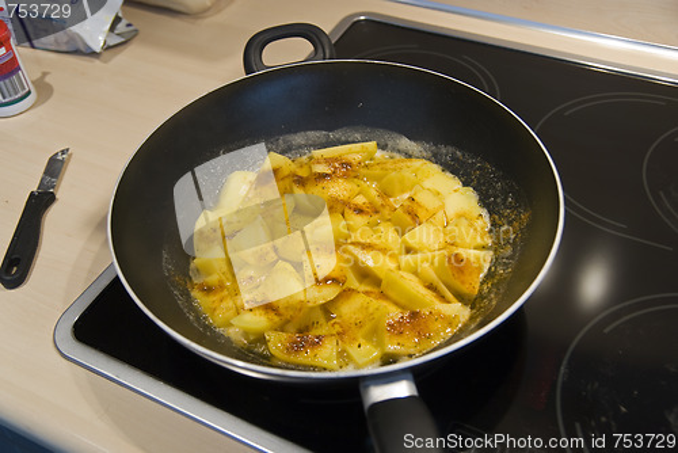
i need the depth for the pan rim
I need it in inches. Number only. 20.9
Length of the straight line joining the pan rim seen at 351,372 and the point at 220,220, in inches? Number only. 8.7
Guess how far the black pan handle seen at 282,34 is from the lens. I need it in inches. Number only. 30.0
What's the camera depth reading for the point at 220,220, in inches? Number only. 27.5
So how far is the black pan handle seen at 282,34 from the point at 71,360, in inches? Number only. 13.2
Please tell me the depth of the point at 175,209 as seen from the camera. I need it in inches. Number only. 27.6
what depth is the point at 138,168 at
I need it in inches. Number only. 26.6
